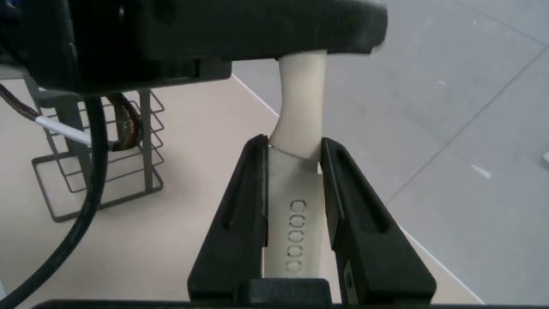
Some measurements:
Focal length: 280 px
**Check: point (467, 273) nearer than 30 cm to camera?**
no

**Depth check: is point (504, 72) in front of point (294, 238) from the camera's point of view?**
no

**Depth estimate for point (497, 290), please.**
49.1 cm

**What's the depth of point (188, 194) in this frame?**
51.9 cm

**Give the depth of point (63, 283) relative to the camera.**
33.8 cm

